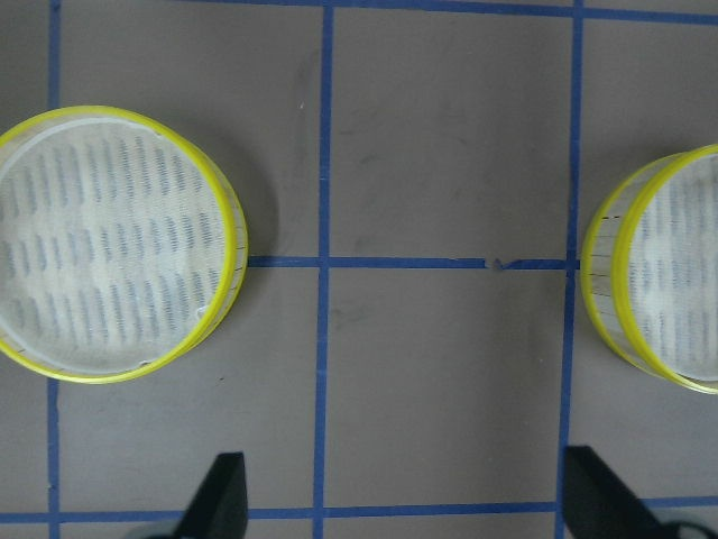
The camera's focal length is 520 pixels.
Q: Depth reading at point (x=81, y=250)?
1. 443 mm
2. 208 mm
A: 1
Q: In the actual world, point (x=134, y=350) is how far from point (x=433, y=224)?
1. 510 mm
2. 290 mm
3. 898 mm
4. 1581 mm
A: 2
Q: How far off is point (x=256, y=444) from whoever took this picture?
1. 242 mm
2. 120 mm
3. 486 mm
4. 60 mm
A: 3
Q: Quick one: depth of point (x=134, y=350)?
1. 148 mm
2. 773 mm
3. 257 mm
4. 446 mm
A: 4
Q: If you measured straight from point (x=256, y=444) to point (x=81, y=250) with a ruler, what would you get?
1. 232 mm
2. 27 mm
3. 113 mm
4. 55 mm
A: 1
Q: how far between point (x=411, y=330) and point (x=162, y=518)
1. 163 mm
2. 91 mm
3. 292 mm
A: 3
